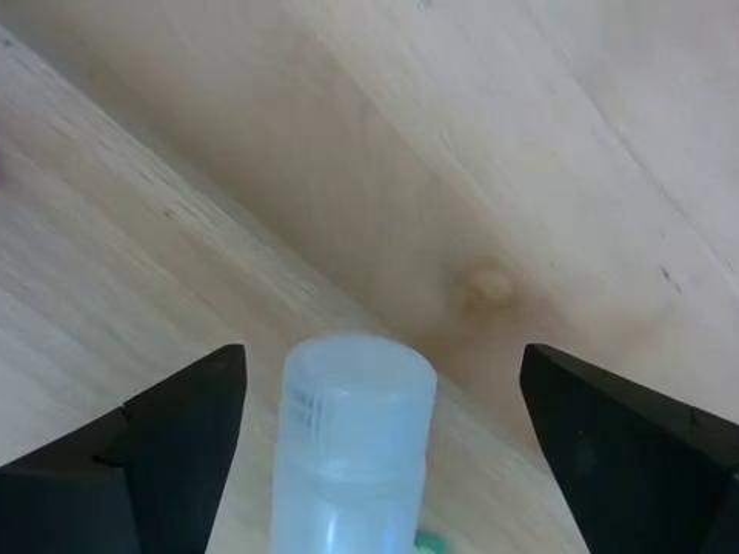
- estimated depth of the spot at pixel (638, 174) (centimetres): 16.4
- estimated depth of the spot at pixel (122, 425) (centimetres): 6.6
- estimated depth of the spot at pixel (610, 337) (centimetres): 18.3
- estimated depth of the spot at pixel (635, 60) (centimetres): 15.2
